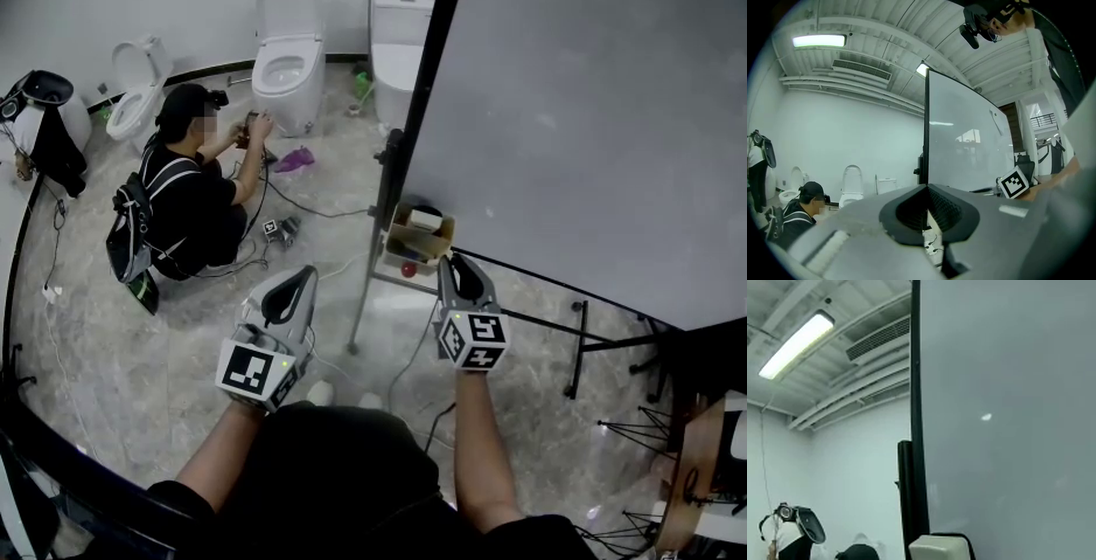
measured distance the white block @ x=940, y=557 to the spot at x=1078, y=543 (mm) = 119
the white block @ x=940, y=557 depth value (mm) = 131
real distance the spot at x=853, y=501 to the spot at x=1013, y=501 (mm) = 3146
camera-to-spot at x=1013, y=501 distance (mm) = 161
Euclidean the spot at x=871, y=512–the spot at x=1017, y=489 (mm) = 2866
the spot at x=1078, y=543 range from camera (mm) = 108
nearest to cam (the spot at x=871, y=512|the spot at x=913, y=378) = spot at x=913, y=378
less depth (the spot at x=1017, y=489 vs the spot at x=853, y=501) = spot at x=1017, y=489
